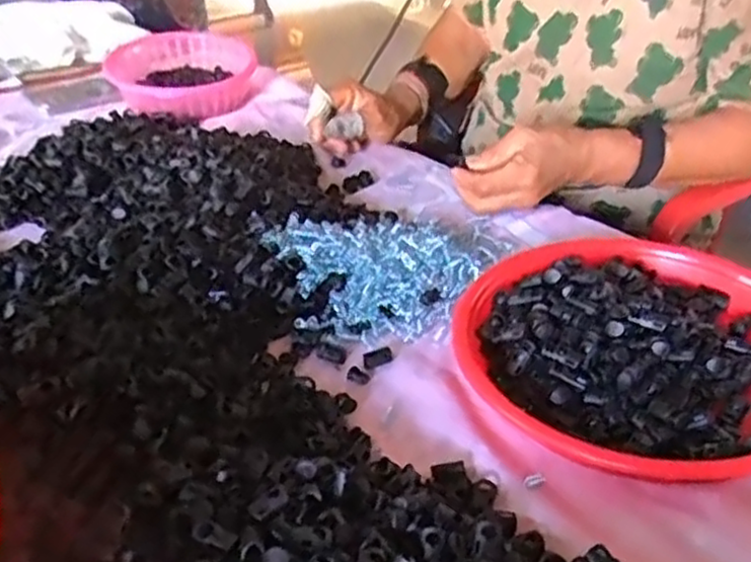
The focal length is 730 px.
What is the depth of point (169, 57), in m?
0.878
